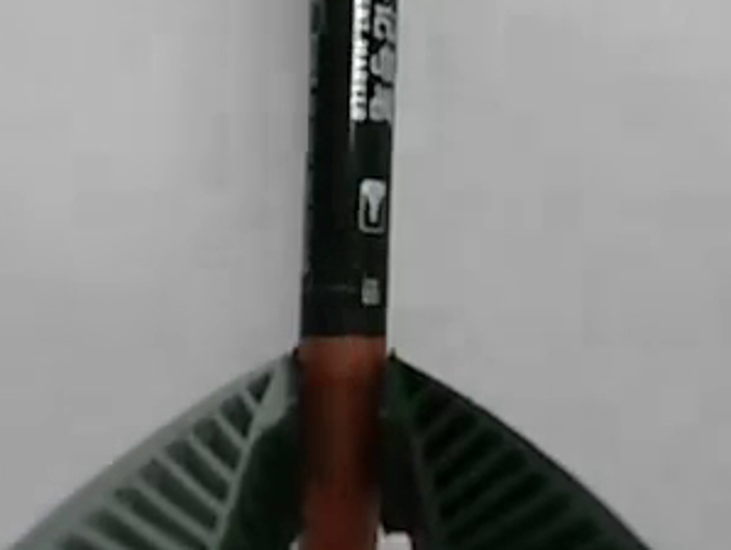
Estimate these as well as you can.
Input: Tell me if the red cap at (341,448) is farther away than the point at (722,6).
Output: no
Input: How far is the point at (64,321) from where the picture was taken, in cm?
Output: 19.5 cm
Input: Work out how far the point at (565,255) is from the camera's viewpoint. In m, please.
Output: 0.176 m
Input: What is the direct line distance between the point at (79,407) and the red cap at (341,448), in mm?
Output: 74 mm
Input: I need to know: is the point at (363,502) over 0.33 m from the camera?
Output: no
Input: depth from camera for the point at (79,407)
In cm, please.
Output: 19.6 cm
